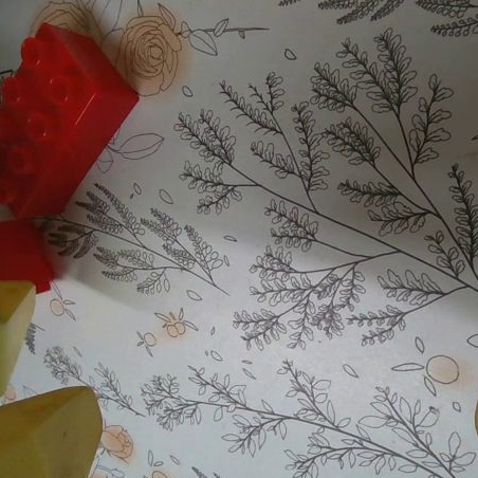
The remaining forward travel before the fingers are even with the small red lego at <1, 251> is 8.2 centimeters.
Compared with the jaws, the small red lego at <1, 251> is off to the left.
